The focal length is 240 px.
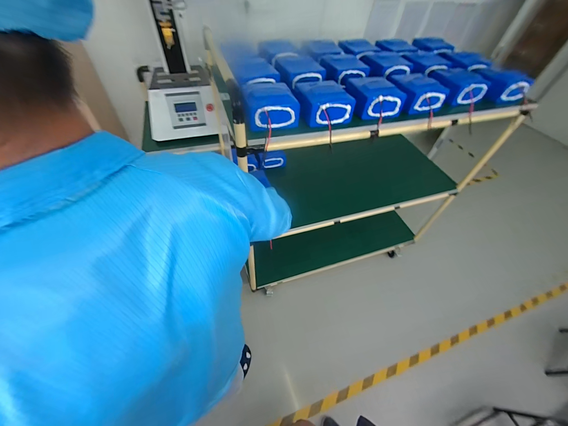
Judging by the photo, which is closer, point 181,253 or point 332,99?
point 181,253

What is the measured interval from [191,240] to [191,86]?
119.0 centimetres

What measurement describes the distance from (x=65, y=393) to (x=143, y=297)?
85 millimetres

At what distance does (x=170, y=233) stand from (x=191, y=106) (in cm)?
115.6

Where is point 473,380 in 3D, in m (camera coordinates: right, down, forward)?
(1.083, 0.954, 1.369)

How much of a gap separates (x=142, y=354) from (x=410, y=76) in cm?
116.3

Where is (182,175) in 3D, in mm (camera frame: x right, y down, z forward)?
(-115, -42, 272)

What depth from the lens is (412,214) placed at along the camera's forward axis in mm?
1547

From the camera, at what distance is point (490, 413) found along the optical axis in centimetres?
110.5

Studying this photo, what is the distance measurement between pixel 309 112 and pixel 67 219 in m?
0.613

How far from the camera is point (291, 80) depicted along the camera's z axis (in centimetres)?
81.3

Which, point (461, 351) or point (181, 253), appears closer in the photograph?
point (181, 253)

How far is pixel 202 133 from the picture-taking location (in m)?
1.248

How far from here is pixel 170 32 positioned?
1.018 m

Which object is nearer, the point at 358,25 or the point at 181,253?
the point at 181,253

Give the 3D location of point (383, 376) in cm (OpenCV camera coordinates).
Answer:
(50.0, 82.6, 121.1)

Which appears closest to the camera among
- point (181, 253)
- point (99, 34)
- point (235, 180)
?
point (181, 253)

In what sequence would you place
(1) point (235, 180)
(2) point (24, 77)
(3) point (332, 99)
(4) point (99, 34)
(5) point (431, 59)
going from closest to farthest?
(2) point (24, 77), (1) point (235, 180), (3) point (332, 99), (5) point (431, 59), (4) point (99, 34)

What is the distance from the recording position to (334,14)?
57.32 inches

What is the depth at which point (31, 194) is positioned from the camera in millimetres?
173

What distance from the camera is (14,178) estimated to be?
163mm

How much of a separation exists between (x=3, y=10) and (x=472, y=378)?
2032 millimetres

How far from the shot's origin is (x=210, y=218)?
0.291 m
